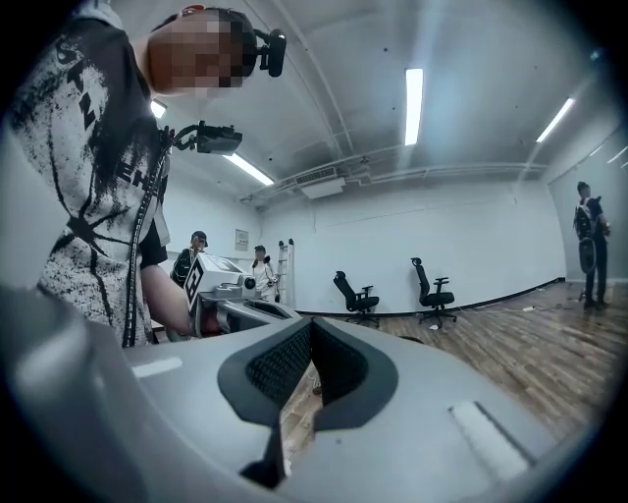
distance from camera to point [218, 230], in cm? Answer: 293.8cm
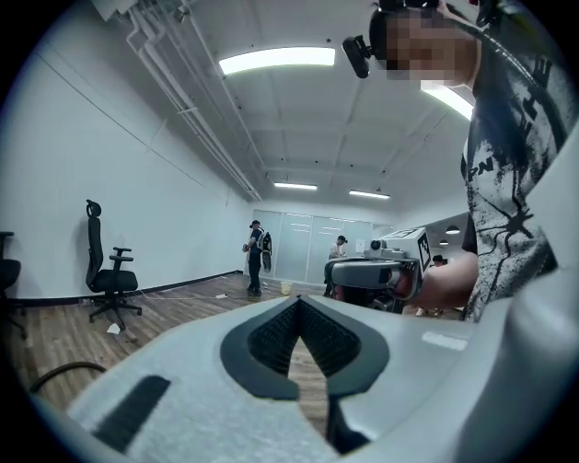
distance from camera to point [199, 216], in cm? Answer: 259.9cm
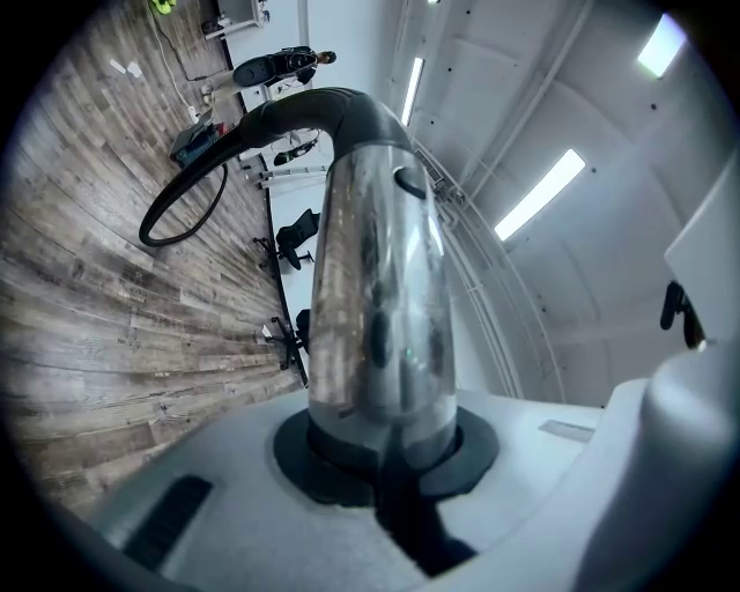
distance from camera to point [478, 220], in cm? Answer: 242.9cm
